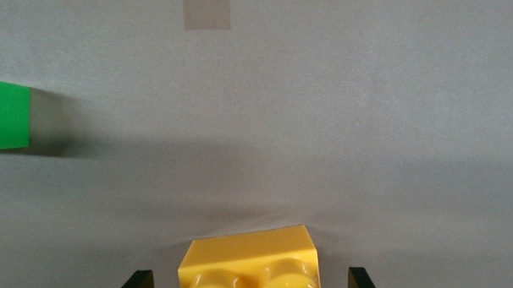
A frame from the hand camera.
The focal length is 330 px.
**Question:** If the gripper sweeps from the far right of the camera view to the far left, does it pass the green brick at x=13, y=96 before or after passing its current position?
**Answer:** After

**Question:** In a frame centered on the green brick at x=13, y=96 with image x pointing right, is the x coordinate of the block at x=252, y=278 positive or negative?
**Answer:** Positive

